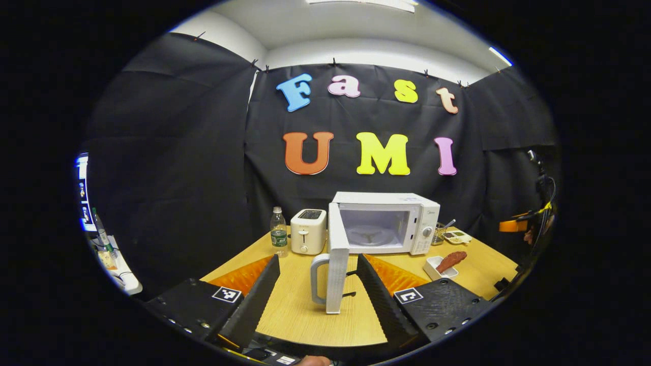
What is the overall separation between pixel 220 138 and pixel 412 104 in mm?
1209

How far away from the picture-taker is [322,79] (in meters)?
0.897

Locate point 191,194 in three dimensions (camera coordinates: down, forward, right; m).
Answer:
(0.051, 0.610, -0.639)

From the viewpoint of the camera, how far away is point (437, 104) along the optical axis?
768mm

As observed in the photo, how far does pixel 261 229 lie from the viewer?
95.5cm

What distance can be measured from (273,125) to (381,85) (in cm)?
79.6

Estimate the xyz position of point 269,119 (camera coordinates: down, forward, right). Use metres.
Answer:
(-0.482, 0.916, -0.334)

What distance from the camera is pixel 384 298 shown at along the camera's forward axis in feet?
0.227

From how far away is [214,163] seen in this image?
72.2cm

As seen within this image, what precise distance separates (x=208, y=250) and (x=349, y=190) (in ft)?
2.959

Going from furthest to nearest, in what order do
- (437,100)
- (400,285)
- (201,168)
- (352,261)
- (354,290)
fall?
(437,100)
(201,168)
(352,261)
(354,290)
(400,285)

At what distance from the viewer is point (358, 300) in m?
0.299

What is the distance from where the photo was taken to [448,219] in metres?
0.799

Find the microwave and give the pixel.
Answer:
[384, 223]

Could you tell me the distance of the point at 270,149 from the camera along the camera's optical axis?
920 millimetres

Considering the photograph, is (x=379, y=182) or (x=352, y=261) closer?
(x=352, y=261)

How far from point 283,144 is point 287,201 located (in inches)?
15.43

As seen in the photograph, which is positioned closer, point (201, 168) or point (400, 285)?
point (400, 285)
